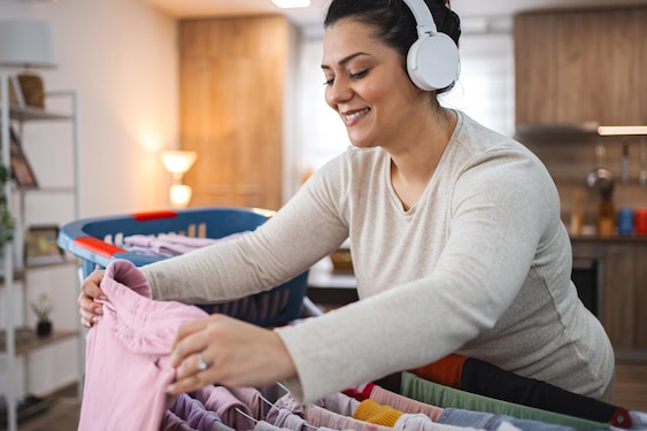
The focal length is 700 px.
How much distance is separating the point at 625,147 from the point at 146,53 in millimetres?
3724

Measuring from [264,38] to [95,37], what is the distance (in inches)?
58.7

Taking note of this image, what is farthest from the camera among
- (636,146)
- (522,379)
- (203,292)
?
(636,146)

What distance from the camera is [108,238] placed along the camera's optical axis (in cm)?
197

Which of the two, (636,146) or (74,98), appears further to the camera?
(636,146)

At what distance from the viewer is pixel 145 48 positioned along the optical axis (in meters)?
5.28

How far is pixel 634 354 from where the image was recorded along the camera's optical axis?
4.93 m

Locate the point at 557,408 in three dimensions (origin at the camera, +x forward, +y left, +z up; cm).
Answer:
(92, -30, -25)

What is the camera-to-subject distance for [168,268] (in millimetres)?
1214

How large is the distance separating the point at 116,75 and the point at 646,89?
385 cm

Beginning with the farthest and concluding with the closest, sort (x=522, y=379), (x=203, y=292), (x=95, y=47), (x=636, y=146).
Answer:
(x=636, y=146) → (x=95, y=47) → (x=203, y=292) → (x=522, y=379)

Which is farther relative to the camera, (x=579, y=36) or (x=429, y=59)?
(x=579, y=36)

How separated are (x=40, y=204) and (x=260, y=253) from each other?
3010 millimetres

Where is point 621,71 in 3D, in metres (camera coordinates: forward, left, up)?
(5.25, -2.21, 1.07)

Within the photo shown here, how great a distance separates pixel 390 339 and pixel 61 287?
3.75 metres

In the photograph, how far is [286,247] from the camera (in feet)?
4.35

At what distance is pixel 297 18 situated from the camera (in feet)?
18.7

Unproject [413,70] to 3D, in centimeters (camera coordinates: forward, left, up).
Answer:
(110, -14, 23)

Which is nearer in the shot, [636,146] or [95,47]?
[95,47]

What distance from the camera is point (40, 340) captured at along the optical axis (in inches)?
133

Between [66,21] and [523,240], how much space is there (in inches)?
156

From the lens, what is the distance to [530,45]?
17.7 feet

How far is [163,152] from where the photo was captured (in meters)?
5.46
